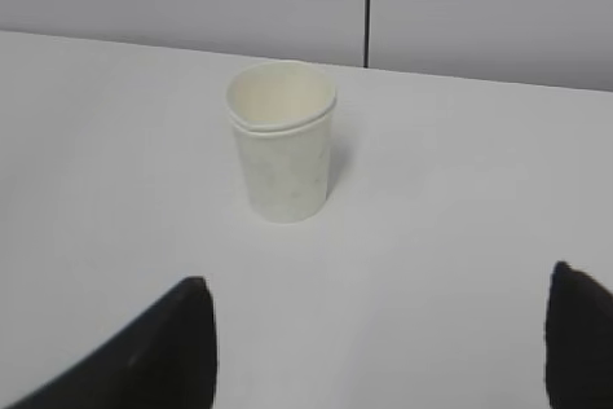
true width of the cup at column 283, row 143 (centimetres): 6.0
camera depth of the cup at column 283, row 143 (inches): 14.8
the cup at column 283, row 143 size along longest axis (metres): 0.106
